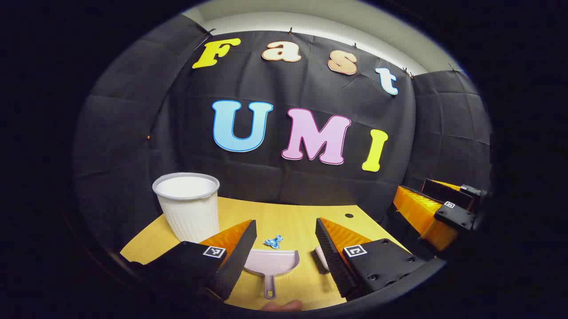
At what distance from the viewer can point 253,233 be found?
0.421ft

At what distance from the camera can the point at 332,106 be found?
2.031 feet

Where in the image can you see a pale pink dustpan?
(272, 265)

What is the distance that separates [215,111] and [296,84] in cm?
40.5

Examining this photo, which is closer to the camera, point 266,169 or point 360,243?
point 360,243

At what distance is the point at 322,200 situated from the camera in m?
0.722

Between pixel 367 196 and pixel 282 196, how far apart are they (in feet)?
1.739

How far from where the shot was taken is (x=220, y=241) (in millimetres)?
86

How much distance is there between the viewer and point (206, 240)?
84mm

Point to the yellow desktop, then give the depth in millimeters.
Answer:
[289,221], 577 millimeters

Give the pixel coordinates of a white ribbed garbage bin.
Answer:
(187, 204)

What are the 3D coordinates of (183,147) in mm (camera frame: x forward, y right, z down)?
(597, -518, -82)

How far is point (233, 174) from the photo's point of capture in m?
0.656

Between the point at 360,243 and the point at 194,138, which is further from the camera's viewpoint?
the point at 194,138

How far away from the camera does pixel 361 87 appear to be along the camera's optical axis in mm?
600

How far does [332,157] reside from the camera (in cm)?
66.8

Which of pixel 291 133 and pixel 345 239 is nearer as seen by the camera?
pixel 345 239

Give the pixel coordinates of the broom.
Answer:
[320, 258]

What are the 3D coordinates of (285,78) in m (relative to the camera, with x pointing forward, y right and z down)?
(0.558, 0.009, -0.445)

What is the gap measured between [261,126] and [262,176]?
0.269 meters

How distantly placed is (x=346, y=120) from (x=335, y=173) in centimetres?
30.9
